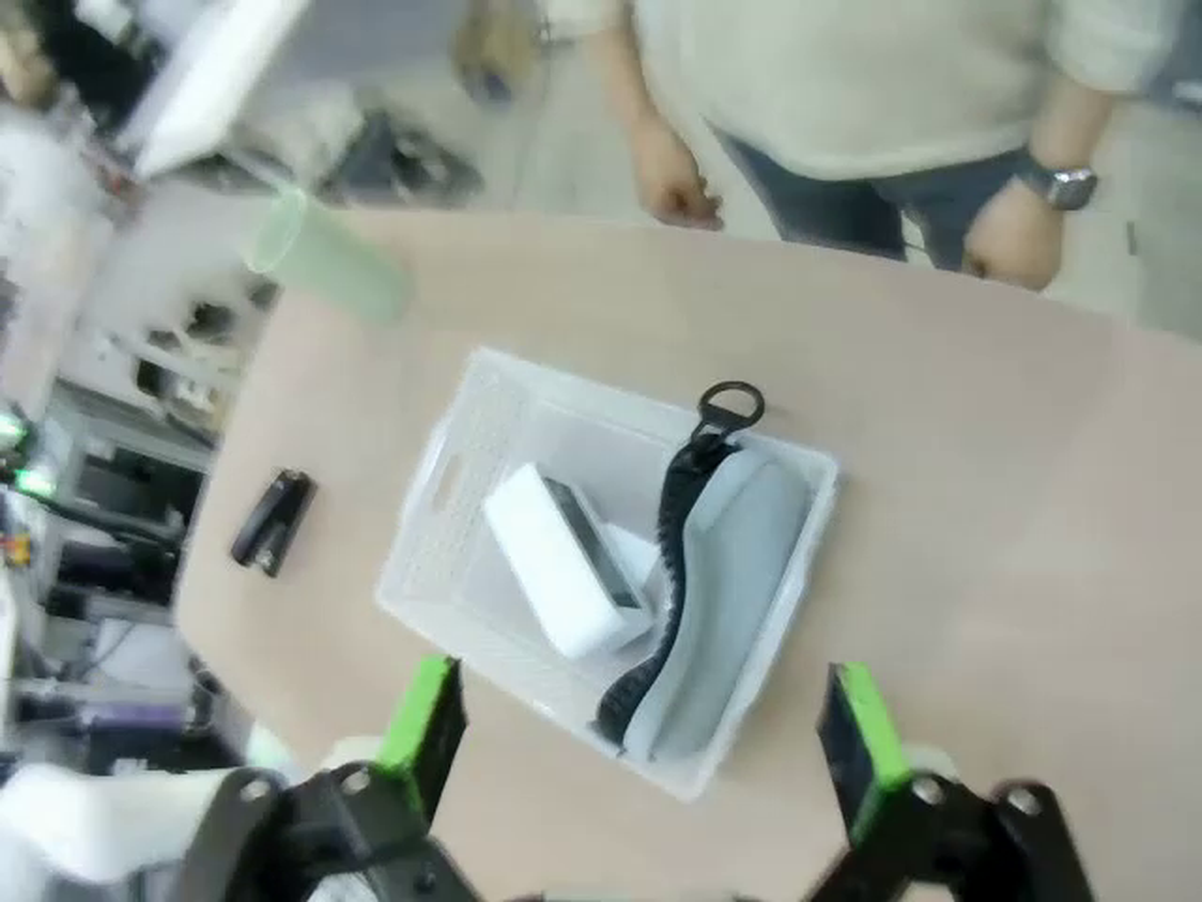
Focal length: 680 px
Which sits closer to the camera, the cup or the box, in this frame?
the box

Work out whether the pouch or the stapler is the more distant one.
the stapler

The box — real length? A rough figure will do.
14 cm

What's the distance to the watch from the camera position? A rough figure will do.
37 cm

